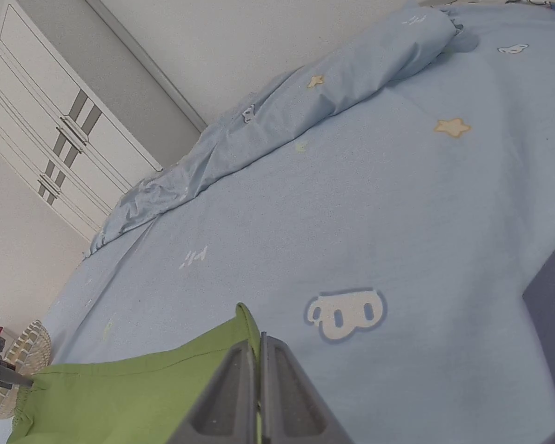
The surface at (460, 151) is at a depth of 17.4 centimeters.
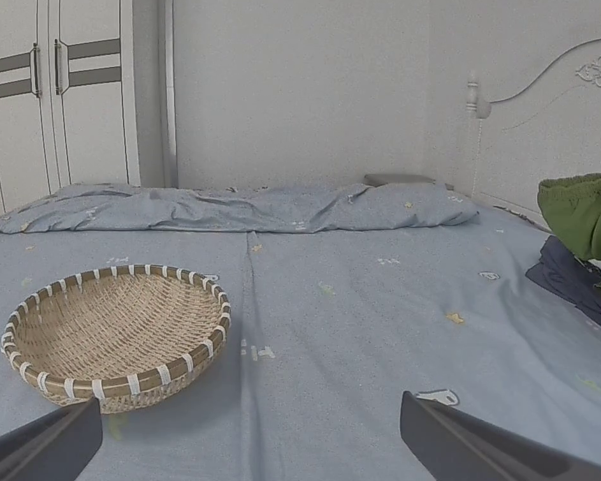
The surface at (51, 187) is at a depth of 122.8 centimeters.
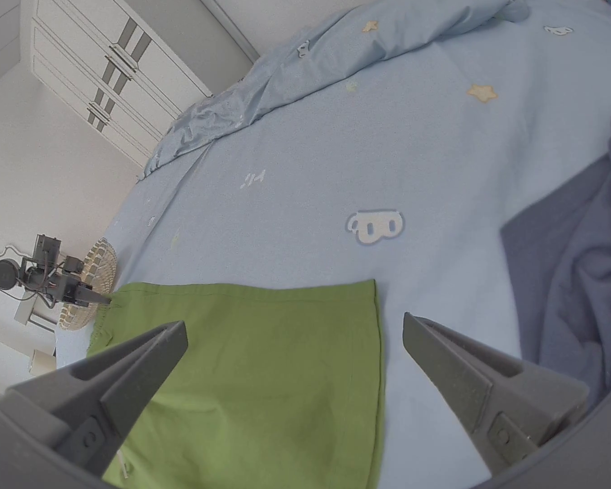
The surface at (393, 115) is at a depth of 25.4 centimeters.
